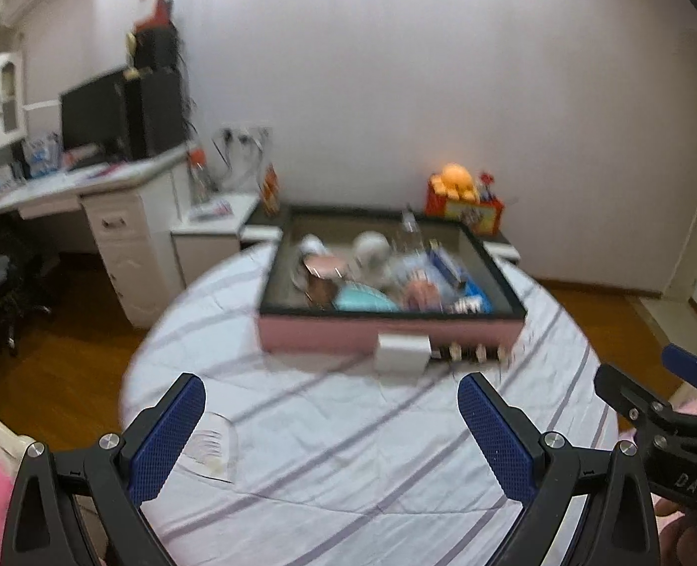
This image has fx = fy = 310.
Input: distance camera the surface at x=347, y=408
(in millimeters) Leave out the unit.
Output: 253
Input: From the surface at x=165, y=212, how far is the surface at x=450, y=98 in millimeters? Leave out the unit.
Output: 1317
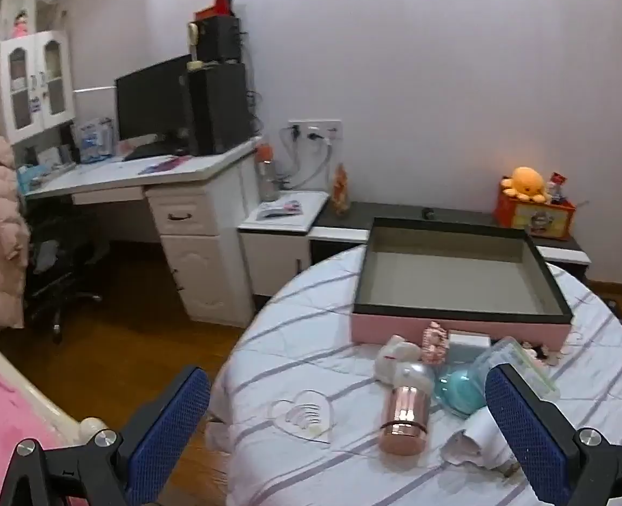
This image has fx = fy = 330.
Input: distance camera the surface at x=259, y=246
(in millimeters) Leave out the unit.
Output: 1377
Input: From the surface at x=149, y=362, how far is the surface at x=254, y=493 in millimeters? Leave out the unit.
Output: 1279
